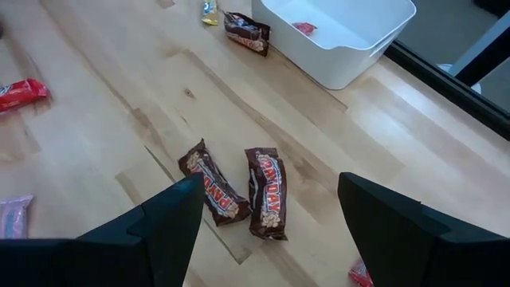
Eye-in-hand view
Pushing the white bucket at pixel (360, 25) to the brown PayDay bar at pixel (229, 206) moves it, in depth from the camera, closer
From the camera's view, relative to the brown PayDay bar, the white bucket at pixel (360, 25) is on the right.
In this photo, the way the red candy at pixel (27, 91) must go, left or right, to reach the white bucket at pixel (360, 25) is right.
